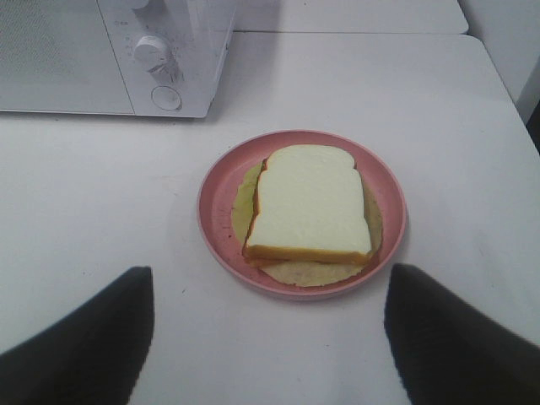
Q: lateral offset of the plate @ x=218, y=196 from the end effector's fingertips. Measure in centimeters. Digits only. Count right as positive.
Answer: -4.9
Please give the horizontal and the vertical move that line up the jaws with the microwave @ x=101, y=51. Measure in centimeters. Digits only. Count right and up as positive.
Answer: [-18.0, 4.4]
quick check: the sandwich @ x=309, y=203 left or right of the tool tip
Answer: right
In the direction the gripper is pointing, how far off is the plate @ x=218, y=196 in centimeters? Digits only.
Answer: 32.3
